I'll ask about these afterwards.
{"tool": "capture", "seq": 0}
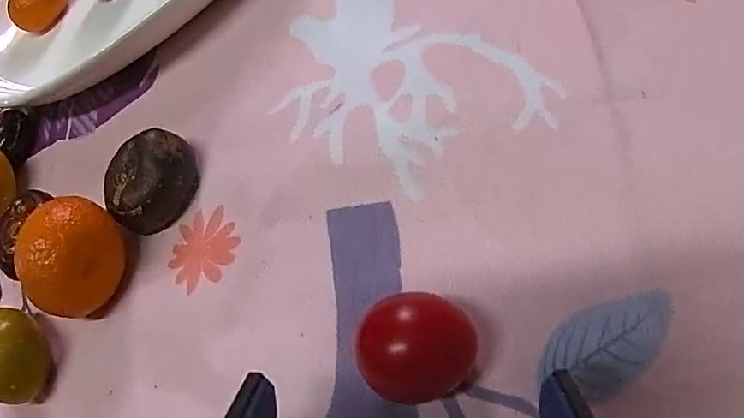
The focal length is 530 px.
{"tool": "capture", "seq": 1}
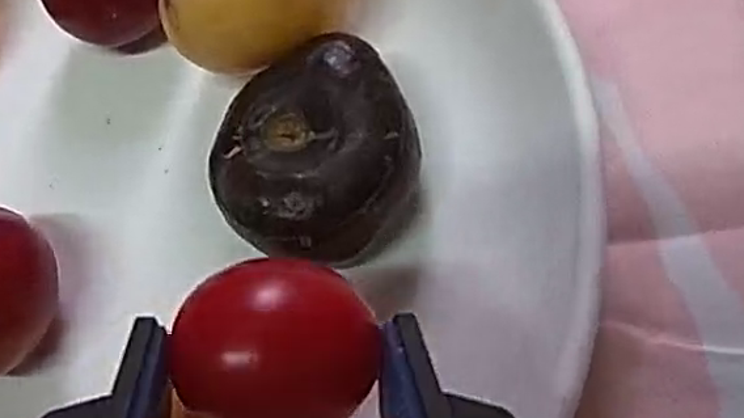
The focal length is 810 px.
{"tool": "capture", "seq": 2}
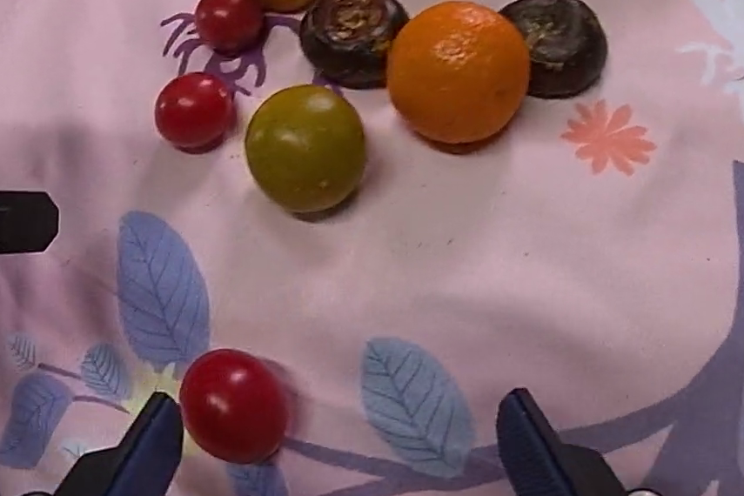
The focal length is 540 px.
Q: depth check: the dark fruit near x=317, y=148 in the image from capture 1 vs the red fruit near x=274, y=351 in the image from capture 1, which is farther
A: the dark fruit
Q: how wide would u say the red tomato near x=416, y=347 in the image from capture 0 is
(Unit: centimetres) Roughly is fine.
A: 3cm
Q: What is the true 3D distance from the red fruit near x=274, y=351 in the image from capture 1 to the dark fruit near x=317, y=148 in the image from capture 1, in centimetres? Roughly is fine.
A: 5cm
